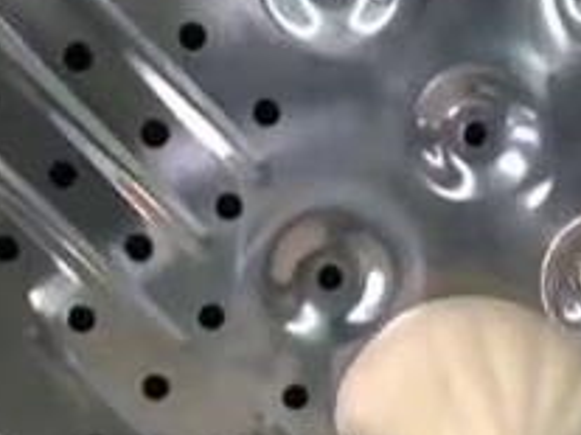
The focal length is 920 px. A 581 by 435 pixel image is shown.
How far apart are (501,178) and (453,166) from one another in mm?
12

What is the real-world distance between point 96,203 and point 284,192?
1.79 inches

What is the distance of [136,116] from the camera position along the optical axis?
23.2 cm

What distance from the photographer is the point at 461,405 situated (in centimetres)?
21.5

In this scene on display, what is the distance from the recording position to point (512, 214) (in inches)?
8.99

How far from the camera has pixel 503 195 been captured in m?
0.23

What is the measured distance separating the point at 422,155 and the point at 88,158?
0.08 metres

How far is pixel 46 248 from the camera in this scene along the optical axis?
234 millimetres

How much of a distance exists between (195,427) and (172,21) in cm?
10.1

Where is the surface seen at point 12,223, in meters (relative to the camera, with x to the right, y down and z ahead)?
(-0.065, 0.002, 0.233)

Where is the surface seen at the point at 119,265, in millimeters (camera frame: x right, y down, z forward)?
(-41, 12, 235)

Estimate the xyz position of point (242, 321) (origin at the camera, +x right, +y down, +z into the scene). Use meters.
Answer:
(-0.011, 0.026, 0.236)

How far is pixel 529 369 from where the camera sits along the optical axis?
21.9 cm

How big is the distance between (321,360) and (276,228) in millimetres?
36

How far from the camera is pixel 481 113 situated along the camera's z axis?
225mm

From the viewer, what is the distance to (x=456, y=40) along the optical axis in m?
0.22

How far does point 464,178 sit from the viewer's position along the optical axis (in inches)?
8.97
